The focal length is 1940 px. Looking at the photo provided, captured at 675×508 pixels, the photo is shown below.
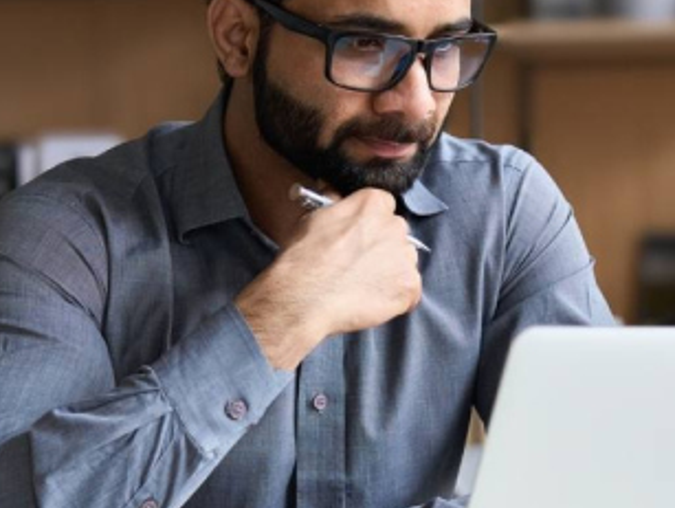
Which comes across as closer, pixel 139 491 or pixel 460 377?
pixel 139 491

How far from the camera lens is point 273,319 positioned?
1.64m

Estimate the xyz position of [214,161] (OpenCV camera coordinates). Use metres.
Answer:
(-0.12, -0.09, 1.89)

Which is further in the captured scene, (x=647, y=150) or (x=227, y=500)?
(x=647, y=150)

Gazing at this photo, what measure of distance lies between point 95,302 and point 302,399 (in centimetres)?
21

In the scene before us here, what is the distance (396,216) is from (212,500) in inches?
12.6

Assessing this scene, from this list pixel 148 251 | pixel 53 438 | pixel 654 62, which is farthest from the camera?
pixel 654 62

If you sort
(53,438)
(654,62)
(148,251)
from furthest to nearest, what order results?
1. (654,62)
2. (148,251)
3. (53,438)

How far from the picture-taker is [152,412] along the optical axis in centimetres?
156

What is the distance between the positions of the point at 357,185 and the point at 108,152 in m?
0.25

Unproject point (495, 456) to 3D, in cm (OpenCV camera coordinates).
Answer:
(9, 11, 109)

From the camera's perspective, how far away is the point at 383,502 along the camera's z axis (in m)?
1.83

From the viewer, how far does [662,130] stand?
355cm

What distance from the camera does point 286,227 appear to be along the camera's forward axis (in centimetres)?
192

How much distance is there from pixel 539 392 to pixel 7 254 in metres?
0.77

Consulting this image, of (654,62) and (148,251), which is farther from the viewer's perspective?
(654,62)

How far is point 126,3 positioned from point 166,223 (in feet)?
6.51

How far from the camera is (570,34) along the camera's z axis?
10.9 ft

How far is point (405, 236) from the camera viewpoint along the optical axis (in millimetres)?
1762

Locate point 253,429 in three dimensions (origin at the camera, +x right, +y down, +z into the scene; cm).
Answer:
(-8, 16, 181)

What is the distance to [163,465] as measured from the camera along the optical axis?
5.11 ft

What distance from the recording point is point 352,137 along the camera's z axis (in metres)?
1.82

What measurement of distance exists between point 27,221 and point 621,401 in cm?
81
